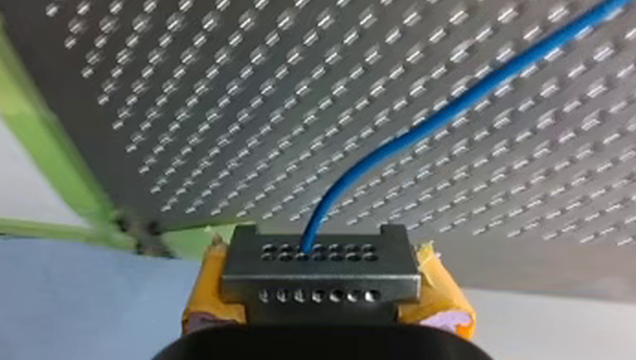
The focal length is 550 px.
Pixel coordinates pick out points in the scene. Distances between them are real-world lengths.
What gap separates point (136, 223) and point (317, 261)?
1.146 feet

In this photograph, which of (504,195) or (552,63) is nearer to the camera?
(552,63)

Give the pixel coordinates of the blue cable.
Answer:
(473, 94)

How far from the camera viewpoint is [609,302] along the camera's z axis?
0.372 metres

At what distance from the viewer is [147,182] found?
0.392 metres

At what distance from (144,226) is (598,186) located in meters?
0.320

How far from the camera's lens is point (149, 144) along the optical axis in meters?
0.359

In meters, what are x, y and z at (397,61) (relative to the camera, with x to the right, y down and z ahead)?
(0.039, -0.058, 0.270)

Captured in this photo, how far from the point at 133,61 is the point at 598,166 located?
0.256 metres

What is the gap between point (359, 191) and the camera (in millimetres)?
347

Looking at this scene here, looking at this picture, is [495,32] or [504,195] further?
[504,195]

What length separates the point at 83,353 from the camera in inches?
21.56

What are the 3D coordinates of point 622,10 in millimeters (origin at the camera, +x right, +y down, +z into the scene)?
(122, -68, 226)

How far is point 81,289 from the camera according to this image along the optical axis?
0.532 m

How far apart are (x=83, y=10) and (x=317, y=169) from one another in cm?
15.6

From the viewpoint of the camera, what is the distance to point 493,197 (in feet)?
1.060

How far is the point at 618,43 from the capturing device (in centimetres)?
23.8

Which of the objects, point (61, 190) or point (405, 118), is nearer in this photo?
point (405, 118)
